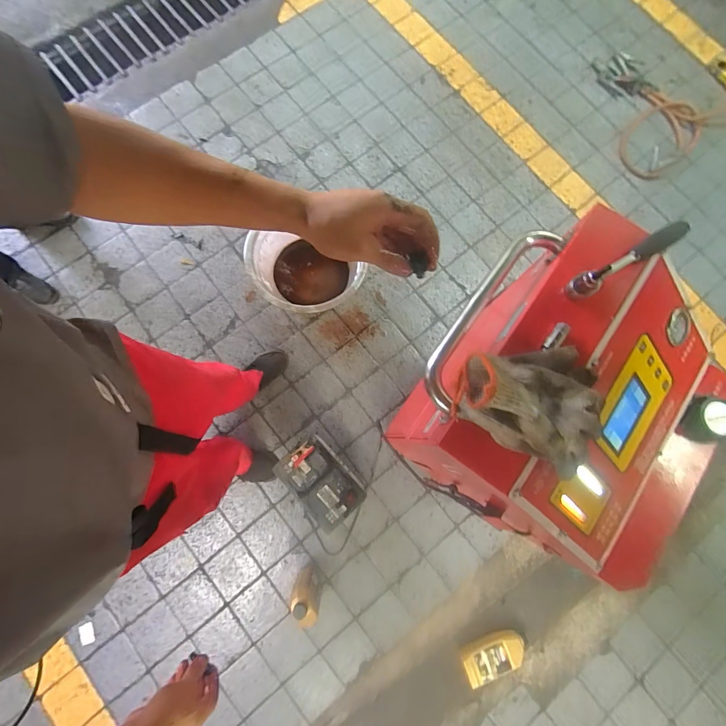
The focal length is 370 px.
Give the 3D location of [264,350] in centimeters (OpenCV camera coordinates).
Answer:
(-37.6, -4.6, 138.8)

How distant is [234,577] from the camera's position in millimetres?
1228

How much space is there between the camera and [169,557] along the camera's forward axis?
4.023ft

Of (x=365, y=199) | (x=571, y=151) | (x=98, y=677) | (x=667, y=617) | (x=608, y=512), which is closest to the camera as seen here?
(x=365, y=199)

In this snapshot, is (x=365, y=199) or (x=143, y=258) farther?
(x=143, y=258)

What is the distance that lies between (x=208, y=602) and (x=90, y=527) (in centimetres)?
115.0

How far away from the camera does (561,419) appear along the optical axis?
1.371 ft

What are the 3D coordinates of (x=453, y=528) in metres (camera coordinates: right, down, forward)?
(0.322, 0.586, 1.297)

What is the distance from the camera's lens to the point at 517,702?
3.977 feet

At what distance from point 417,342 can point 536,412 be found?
104.0cm

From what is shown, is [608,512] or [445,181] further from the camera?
[445,181]

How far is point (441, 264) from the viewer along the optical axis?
1.46 metres

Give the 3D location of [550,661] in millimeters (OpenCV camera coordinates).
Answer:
(636, 1012, 1242)

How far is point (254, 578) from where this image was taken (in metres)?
1.23

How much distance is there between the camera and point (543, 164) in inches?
61.45

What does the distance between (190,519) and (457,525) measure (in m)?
0.91

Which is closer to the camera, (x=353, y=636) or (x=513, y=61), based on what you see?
(x=353, y=636)

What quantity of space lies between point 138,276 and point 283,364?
683 millimetres

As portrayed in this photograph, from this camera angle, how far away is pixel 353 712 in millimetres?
1212

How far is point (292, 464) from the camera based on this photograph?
3.722 ft

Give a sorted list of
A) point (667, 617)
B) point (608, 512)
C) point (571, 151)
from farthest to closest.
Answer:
point (571, 151) → point (667, 617) → point (608, 512)

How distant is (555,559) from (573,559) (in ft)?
2.68

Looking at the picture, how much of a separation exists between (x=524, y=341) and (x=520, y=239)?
0.552ft
